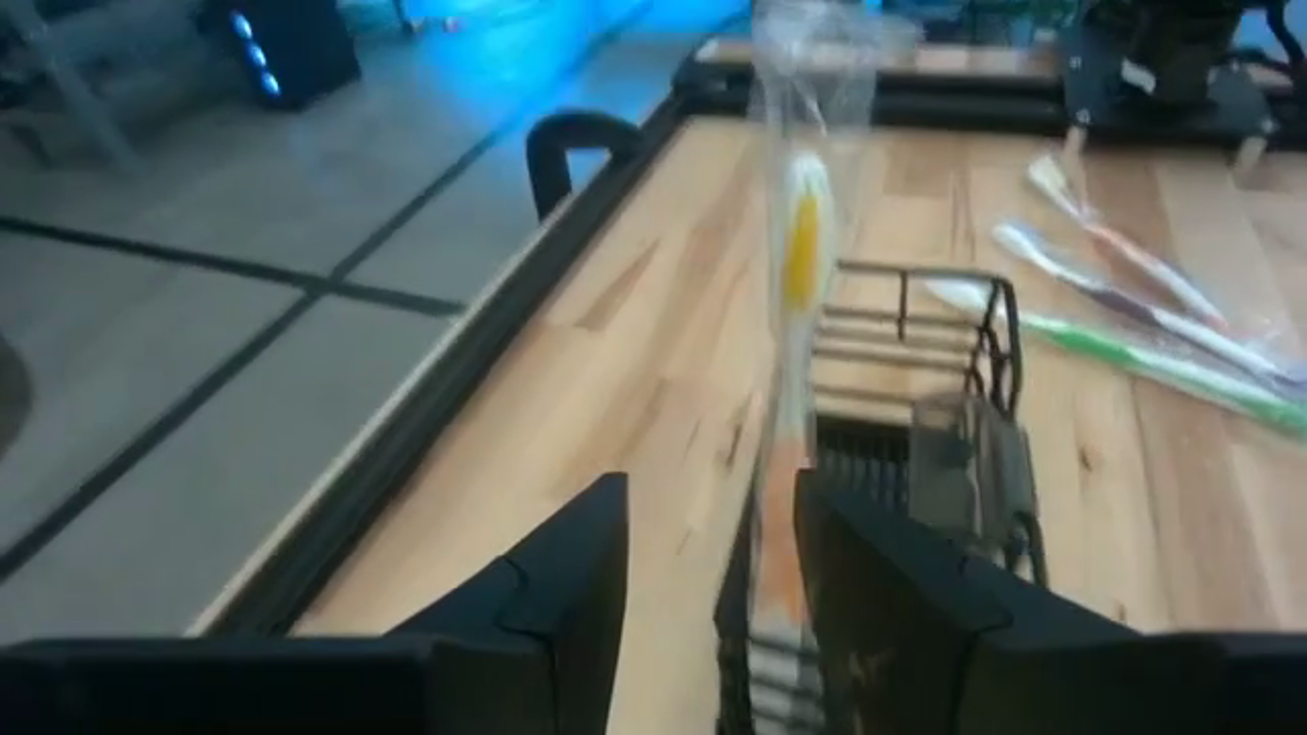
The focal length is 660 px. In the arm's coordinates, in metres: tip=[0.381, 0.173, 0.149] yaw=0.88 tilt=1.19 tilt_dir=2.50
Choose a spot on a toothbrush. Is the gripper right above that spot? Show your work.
Toothbrush: at (1199, 380)
Spot straight below the gripper: below the image
Error right in the image ~ 0.234 m
Error up in the image ~ 0.163 m
Image right, in the arm's axes = (cos(yaw), sin(yaw)) = (cos(0.88), sin(0.88)) = (0.637, 0.771)
Image up, in the arm's axes = (-sin(yaw), cos(yaw)) = (-0.771, 0.637)
Move = error right * image right + error up * image up = 0.234 * (0.637, 0.771) + 0.163 * (-0.771, 0.637) = (0.023, 0.284) m
Goal = tip + move = (0.381, 0.173) + (0.023, 0.284) = (0.404, 0.457) m
Length of the move = sqrt(0.023**2 + 0.284**2) = 0.285 m
Lined up (within 0.02 m)? 0.285 >= 0.02, so no
